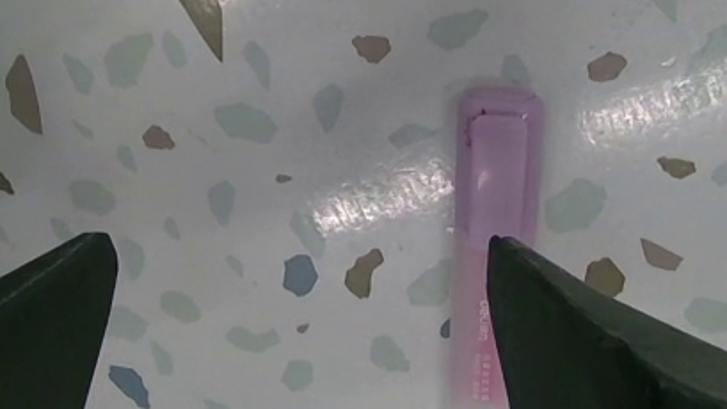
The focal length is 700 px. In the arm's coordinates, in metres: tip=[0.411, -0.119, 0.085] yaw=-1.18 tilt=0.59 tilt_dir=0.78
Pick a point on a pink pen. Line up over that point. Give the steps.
Pink pen: pixel (500, 118)
Going straight down, the gripper lands at: (364, 144)
Gap right in the picture ≈ 0.040 m
Gap up in the picture ≈ 0.015 m
Picture right, in the arm's axes = (cos(yaw), sin(yaw)) = (cos(-1.18), sin(-1.18)) = (0.381, -0.925)
Picture up, in the arm's axes = (-sin(yaw), cos(yaw)) = (0.925, 0.381)
Move = gap right * picture right + gap up * picture up = 0.040 * (0.381, -0.925) + 0.015 * (0.925, 0.381) = (0.029, -0.031) m
Goal = tip + move = (0.411, -0.119) + (0.029, -0.031) = (0.440, -0.150) m
Length of the move = sqrt(0.029^2 + (-0.031)^2) = 0.042 m
Lined up before moving (within 0.02 m)? 0.042 >= 0.02, so no
